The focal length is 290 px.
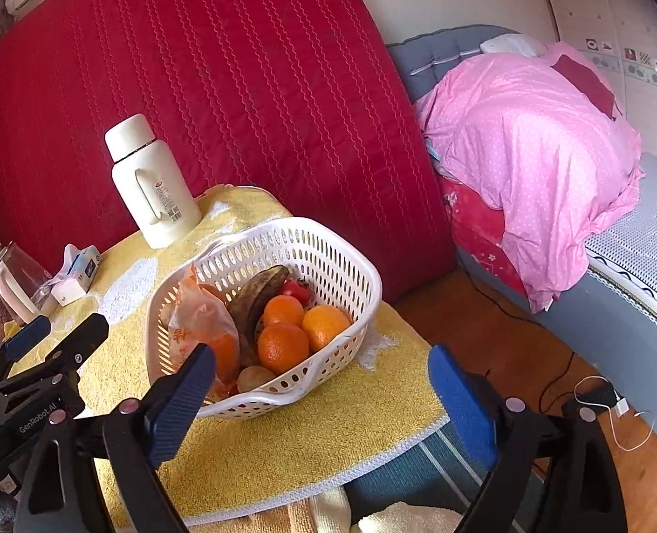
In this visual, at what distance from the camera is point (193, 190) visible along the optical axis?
81.6 centimetres

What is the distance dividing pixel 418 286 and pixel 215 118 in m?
1.02

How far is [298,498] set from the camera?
0.427 feet

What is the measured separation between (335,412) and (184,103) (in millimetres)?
953

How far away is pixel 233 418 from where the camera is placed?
158 millimetres

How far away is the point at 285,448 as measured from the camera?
16.1 centimetres

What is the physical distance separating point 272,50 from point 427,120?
725 mm

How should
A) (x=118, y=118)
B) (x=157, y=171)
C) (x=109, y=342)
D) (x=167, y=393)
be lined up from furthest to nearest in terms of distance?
(x=118, y=118), (x=157, y=171), (x=109, y=342), (x=167, y=393)

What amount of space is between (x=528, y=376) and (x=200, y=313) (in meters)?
0.99

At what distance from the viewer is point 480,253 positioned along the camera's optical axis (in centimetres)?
100.8

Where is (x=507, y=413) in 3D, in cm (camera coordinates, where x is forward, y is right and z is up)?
(6.4, 5.3, -4.3)

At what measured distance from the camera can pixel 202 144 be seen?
788mm

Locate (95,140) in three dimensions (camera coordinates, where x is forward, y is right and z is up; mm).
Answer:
(641, -765, 420)

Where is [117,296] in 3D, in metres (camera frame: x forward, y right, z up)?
(0.360, -0.332, -0.047)

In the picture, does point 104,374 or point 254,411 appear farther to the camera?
point 104,374

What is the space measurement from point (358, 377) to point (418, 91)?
4.463 feet

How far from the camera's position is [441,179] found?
3.713ft

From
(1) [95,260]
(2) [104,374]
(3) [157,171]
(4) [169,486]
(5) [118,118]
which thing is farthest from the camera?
(5) [118,118]

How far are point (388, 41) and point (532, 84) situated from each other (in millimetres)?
712

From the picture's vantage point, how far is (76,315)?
0.35 metres

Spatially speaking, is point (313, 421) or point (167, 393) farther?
point (313, 421)

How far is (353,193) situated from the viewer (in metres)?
0.97

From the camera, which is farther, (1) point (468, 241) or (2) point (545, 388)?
(1) point (468, 241)
